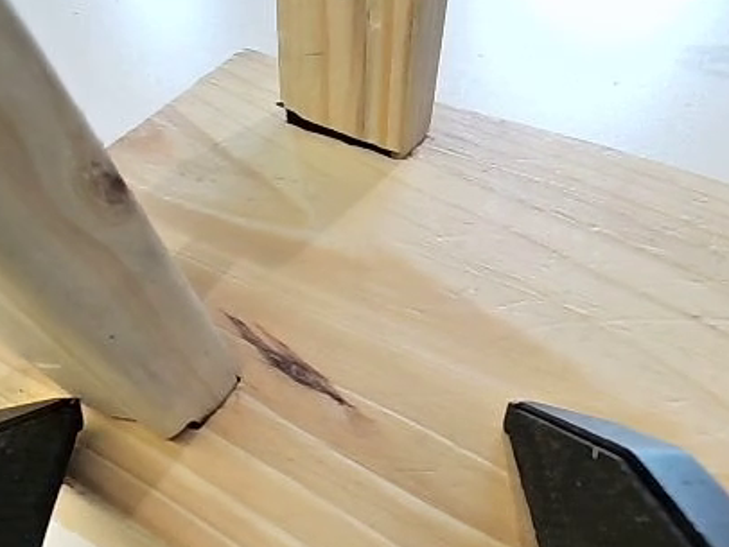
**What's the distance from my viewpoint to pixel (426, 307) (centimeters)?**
~12.4 centimeters

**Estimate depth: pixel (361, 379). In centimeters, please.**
~10.8 centimeters

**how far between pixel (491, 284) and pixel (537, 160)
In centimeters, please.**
~4.8 centimeters

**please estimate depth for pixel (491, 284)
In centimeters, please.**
~13.1 centimeters

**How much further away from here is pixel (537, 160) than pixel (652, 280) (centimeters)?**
~2.9 centimeters

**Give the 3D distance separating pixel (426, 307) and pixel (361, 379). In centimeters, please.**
~2.5 centimeters

